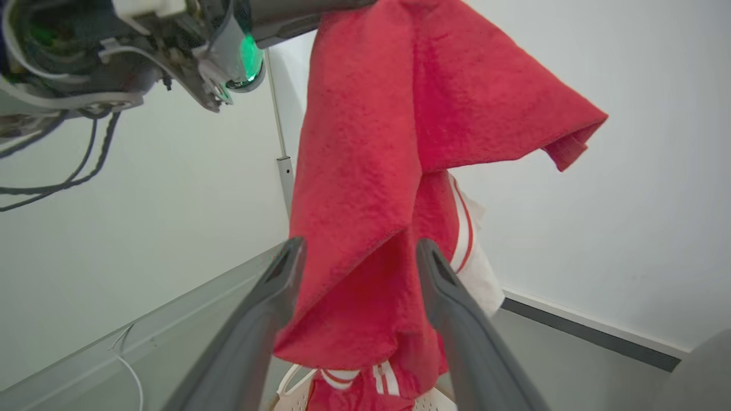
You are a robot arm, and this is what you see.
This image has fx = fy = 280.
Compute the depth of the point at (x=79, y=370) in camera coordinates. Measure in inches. It's 22.0 in away.
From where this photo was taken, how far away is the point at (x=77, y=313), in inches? The camera is 21.7 in from the point at (x=77, y=313).
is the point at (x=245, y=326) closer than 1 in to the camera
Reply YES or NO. NO.
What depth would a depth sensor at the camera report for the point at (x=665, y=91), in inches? 16.6 in, roughly.
